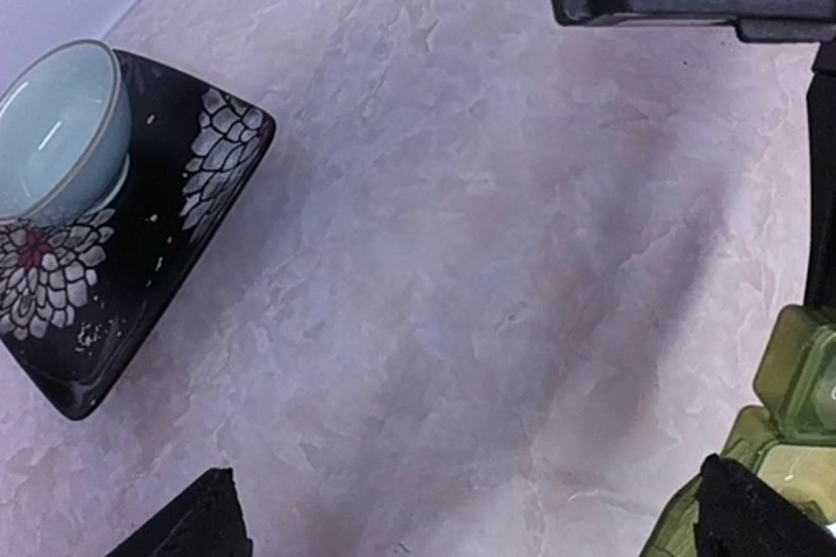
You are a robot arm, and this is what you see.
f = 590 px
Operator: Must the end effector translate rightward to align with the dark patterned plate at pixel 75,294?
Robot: no
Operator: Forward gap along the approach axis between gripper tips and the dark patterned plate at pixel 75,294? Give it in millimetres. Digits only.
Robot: 170
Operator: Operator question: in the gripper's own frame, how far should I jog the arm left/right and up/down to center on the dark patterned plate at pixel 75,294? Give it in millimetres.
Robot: 220 left; 78 down
